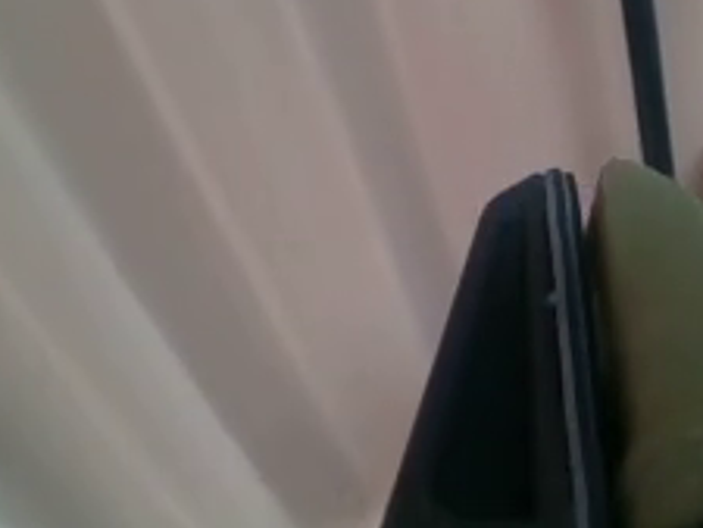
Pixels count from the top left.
What depth would a depth sensor at the camera report for point (332, 354) in meters?
0.981 meters
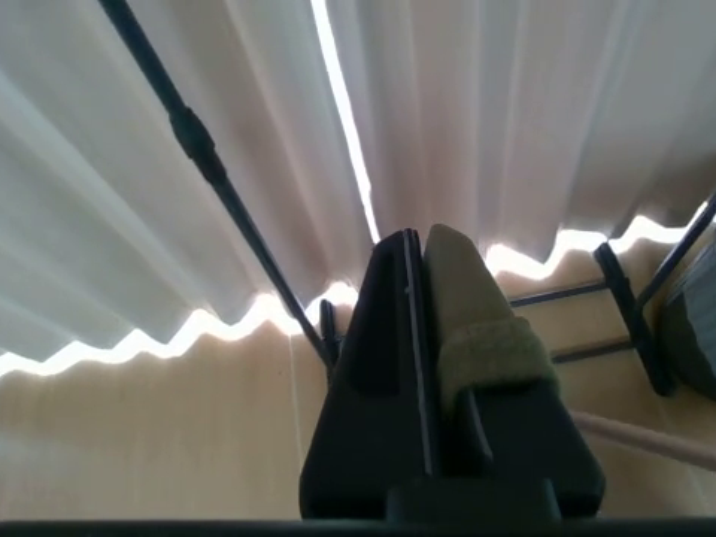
What depth would a depth sensor at the camera report for point (680, 200) in meters?
1.137 meters
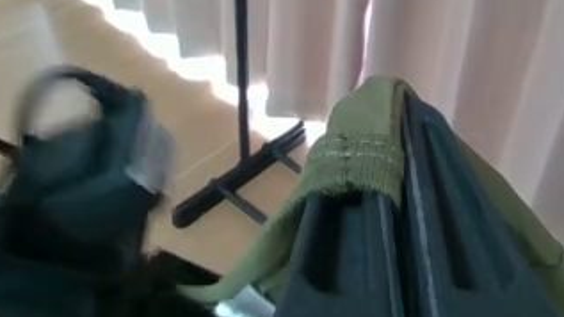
What depth would a depth sensor at the camera report for point (20, 70) in meters?
1.660 meters
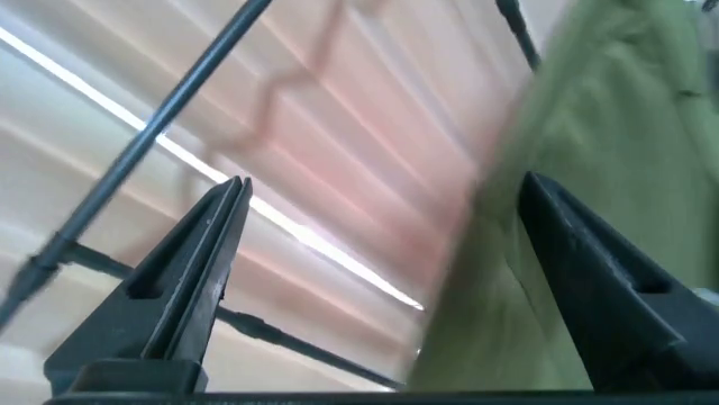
What depth would a depth sensor at the camera report for point (62, 245) in meters?
0.430 meters
